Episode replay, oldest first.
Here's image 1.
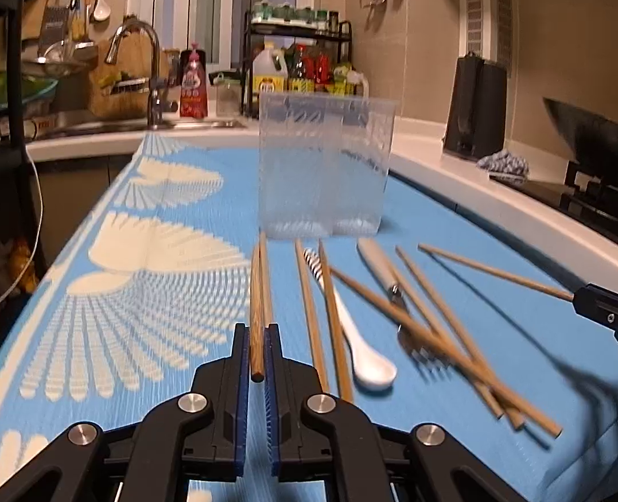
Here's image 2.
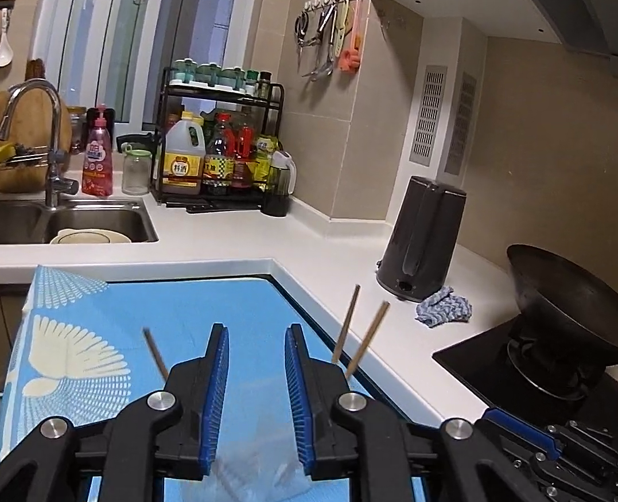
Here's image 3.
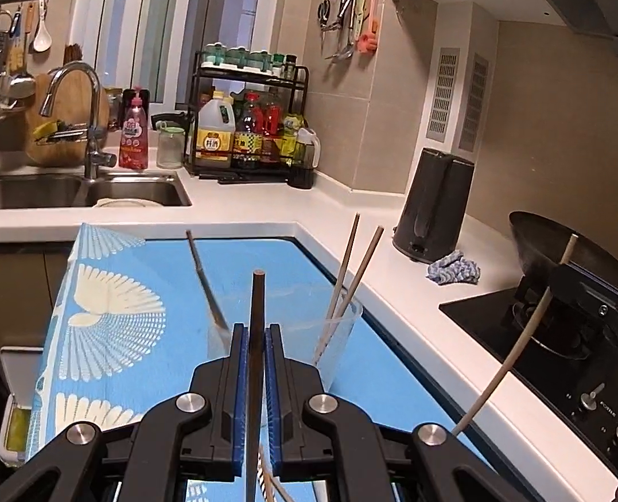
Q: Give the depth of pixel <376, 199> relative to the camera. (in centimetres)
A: ~107.1 cm
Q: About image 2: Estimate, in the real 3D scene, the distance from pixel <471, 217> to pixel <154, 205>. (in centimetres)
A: ~94.8 cm
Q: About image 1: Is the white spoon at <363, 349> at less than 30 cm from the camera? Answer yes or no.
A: yes
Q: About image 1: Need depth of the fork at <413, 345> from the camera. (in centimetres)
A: ~22.8 cm
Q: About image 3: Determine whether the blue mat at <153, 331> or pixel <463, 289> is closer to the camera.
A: the blue mat at <153, 331>
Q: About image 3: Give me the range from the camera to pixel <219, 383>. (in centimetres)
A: ~8.6 cm
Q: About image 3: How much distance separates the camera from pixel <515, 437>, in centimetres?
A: ~33.9 cm
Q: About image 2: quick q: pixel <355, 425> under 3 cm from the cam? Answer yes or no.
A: no
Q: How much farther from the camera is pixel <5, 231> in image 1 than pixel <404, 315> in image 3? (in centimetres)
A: 8.8 cm
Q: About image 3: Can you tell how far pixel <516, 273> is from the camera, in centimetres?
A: ~83.9 cm
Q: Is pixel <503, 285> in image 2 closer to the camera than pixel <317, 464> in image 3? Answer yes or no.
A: no
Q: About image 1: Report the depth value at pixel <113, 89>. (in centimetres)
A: ~94.2 cm
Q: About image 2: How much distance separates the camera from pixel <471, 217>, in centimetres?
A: ~99.1 cm
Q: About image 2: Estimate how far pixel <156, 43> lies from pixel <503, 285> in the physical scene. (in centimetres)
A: ~135.1 cm
